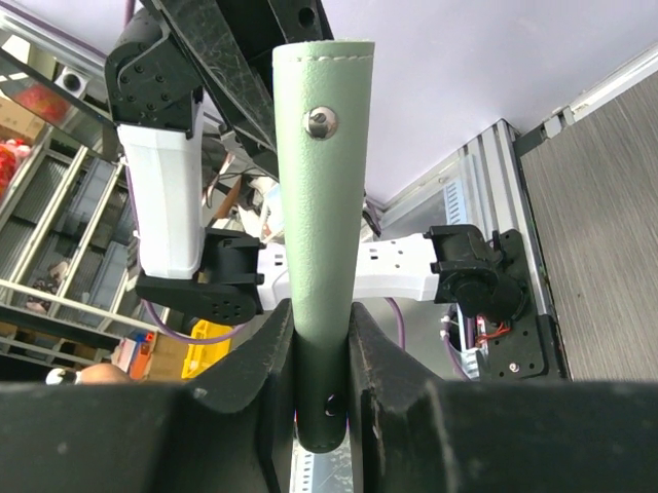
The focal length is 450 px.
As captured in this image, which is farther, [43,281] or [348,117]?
[43,281]

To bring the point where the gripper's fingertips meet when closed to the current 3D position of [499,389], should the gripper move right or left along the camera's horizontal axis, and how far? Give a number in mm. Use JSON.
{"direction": "right", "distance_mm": 16}

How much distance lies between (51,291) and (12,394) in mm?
4024

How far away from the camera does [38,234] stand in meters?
3.465

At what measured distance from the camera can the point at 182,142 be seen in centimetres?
34.4

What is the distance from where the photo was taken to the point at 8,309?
127.69 inches

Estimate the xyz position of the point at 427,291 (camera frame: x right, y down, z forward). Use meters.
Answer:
(0.107, 0.049, 0.484)

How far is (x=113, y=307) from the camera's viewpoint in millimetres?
3477

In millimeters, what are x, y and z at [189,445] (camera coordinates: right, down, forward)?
(-12, 18, 39)

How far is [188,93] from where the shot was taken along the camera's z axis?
1.016 ft

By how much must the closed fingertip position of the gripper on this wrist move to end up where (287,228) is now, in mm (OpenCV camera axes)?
(-7, -24, -46)

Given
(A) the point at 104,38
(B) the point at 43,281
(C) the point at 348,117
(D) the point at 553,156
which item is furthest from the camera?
(B) the point at 43,281

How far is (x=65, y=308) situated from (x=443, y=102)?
3498mm

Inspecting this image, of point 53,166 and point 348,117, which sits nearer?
point 348,117

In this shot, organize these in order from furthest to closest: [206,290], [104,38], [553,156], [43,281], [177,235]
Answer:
[43,281] → [104,38] → [553,156] → [206,290] → [177,235]

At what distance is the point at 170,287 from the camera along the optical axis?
17.55 inches

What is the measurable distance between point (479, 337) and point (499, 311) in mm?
65

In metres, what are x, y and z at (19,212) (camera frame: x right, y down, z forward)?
(-2.488, -0.276, 3.546)

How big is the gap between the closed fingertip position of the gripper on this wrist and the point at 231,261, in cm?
35.5

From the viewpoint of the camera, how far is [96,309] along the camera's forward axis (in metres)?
3.300

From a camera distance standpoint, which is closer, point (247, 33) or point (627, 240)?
point (247, 33)

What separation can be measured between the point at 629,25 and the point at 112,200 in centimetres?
403.5

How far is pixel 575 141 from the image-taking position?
0.576m

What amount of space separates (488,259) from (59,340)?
4326mm

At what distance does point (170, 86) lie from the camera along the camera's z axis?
0.981 feet

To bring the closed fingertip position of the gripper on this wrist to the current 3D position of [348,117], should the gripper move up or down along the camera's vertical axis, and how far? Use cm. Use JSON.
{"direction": "up", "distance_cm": 4.5}

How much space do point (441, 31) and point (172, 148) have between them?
431mm
